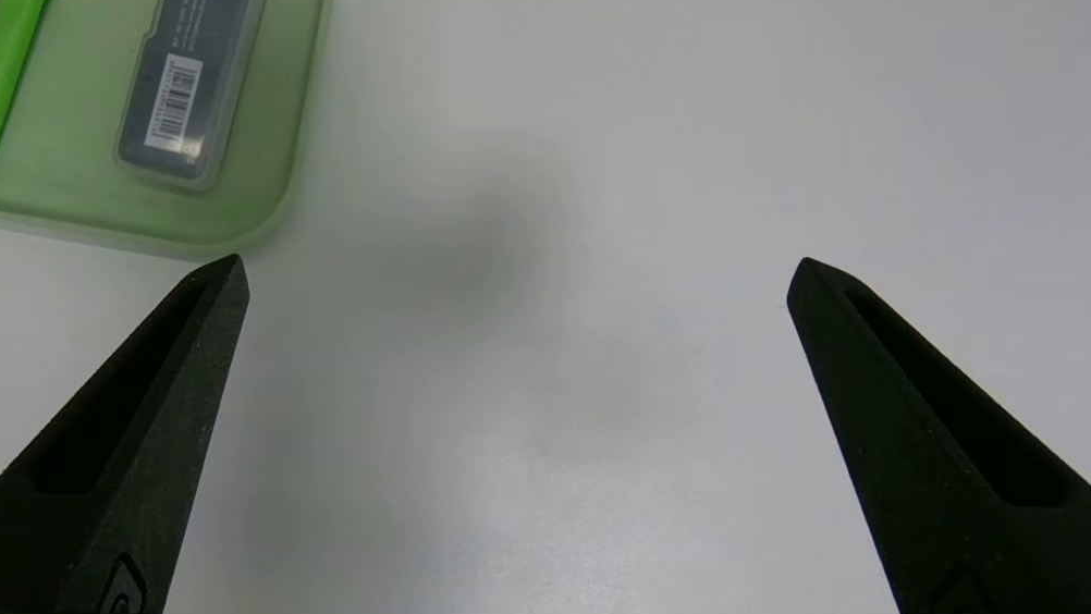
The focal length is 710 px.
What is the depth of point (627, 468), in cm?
26.6
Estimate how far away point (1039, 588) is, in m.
0.064
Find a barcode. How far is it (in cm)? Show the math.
Location: (170, 113)
Endpoints: (163, 150), (185, 56)
Size in pixels = √((185 − 163)² + (150 − 56)²) = 97 px
True size ≈ 3.5 cm
Depth = focal length × true size / size in pixels = 710 × 3.5 / 97 = 25.6 cm
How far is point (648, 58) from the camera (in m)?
0.274
